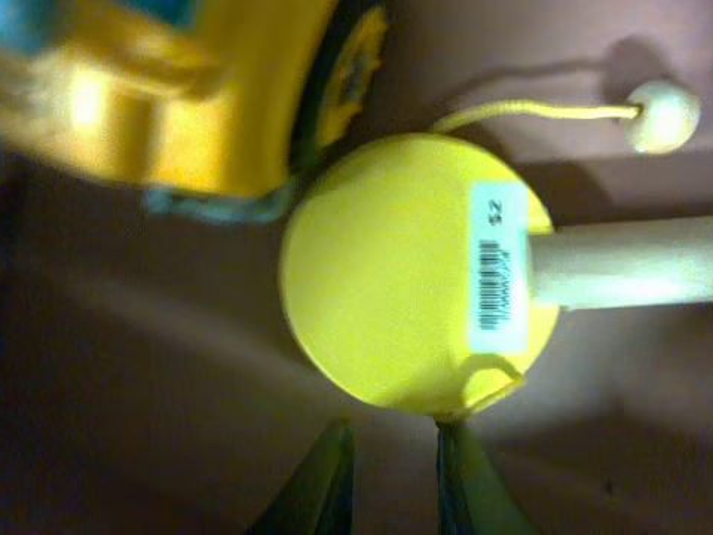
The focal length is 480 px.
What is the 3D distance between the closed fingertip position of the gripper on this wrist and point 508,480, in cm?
3.8

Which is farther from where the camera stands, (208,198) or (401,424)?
(401,424)

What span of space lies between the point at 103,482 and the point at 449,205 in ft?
0.38

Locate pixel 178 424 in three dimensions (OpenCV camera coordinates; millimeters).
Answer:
(-44, 39, 122)

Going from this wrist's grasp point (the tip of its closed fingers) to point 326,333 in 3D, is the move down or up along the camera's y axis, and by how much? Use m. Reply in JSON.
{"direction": "up", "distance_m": 0.022}

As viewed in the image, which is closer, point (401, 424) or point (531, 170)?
point (531, 170)

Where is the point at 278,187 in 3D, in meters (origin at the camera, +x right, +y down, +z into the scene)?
(-0.012, -0.013, 0.078)

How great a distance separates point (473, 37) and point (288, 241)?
5.0 centimetres

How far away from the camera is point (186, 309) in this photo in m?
0.11

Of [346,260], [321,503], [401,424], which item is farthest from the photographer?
[401,424]

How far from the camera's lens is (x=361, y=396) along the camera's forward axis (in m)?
0.09

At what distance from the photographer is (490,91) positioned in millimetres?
88

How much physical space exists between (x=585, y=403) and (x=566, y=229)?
0.139ft

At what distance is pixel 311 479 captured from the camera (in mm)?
71

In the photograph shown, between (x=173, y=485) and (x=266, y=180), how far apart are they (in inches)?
3.79

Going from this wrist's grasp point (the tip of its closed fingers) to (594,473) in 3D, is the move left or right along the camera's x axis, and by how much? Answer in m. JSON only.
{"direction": "right", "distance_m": 0.050}

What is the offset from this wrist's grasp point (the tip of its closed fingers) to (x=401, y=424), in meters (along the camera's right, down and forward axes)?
(0.006, 0.002, 0.017)

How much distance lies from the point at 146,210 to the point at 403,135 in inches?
2.34

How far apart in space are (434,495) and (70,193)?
98 mm

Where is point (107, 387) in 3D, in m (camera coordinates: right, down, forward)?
(-0.061, 0.030, 0.122)

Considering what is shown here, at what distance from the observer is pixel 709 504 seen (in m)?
0.10

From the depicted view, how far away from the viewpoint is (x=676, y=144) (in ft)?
0.27

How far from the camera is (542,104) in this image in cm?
8.6

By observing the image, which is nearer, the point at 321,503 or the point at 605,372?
the point at 321,503

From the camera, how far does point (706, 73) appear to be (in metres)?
0.08

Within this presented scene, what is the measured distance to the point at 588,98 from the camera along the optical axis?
0.09m

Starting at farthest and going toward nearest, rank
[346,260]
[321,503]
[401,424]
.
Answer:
[401,424]
[346,260]
[321,503]
